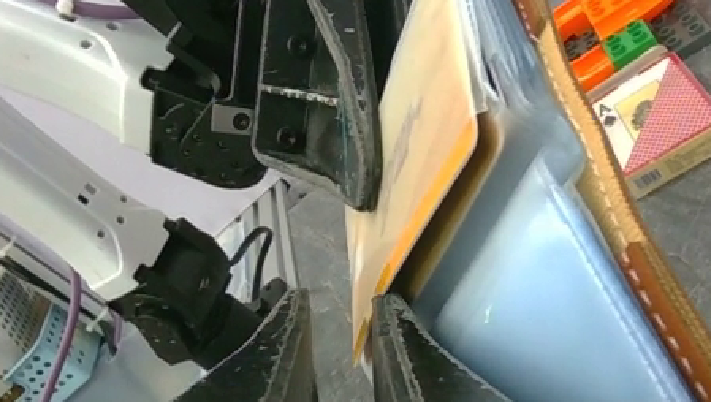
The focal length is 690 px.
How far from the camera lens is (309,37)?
0.726 feet

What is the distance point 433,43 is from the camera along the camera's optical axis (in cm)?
13.8

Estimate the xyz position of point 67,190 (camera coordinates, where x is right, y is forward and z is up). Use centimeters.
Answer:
(-19.5, 46.1, 0.7)

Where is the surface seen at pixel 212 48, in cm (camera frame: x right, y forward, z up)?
(-6.6, 32.1, 7.1)

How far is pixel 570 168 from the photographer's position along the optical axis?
10.8 cm

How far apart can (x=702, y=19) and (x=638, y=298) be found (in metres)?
0.447

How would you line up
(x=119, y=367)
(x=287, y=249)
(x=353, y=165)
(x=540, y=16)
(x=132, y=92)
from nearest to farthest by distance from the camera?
(x=540, y=16) → (x=353, y=165) → (x=132, y=92) → (x=287, y=249) → (x=119, y=367)

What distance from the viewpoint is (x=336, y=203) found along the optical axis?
706 mm

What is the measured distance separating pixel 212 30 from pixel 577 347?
0.253 meters

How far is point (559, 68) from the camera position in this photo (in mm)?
115

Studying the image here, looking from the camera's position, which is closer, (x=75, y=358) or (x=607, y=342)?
(x=607, y=342)

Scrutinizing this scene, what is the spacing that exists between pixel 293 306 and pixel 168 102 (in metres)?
0.233

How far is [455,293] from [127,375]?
2.419ft

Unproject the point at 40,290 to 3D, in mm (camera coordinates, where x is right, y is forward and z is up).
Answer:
(-393, 844, -112)

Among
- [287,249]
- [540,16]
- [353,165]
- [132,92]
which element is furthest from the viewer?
[287,249]

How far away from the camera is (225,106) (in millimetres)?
237

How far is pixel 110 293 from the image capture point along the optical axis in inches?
19.41

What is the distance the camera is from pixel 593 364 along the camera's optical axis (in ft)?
0.335

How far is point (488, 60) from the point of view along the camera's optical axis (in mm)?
119

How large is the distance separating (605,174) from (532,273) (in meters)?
0.019

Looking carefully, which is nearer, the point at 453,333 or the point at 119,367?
the point at 453,333

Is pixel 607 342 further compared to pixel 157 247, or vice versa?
pixel 157 247

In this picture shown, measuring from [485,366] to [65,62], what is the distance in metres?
0.300
